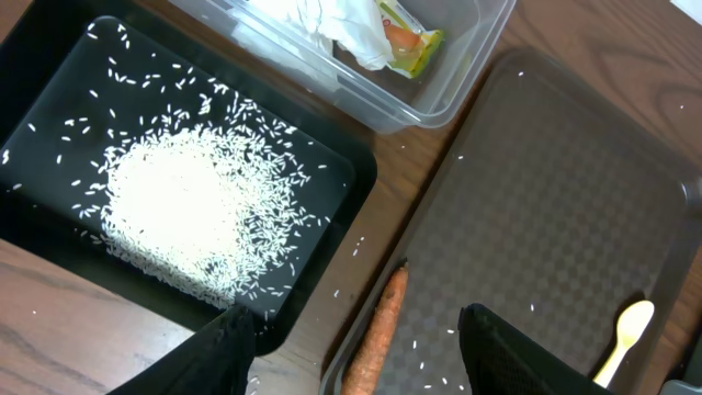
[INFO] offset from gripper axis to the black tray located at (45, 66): Left: 23 centimetres; up: 4 centimetres.
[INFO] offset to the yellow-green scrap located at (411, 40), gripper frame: Right: 5 centimetres; up: 6 centimetres; forward: 29 centimetres.
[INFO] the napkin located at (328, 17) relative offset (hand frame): Left: 2 centimetres; up: 8 centimetres; forward: 26 centimetres.
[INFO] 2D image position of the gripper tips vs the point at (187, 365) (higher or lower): Higher.
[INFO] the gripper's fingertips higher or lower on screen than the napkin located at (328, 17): Lower.
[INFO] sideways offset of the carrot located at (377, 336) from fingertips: Right: 2 centimetres.
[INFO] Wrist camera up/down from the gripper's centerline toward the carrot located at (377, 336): Down.
